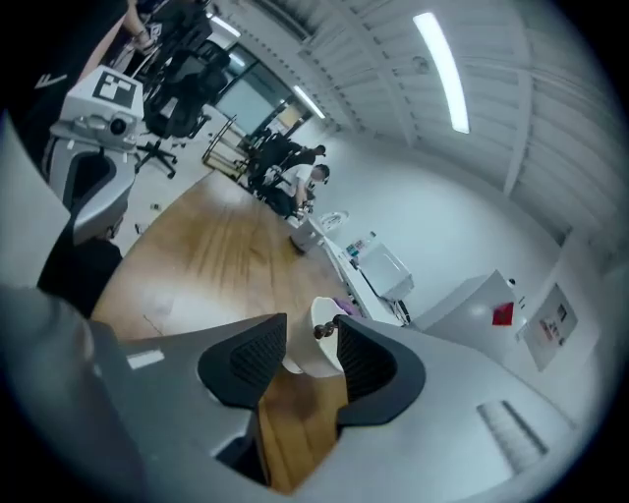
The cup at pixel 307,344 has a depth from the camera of 14.3 centimetres.
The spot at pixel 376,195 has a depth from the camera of 208.3 centimetres.
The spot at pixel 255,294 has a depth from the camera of 22.7 centimetres.
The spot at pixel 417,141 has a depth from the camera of 188.5 centimetres.
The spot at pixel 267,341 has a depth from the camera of 8.3 centimetres.
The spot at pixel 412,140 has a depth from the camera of 187.9 centimetres.
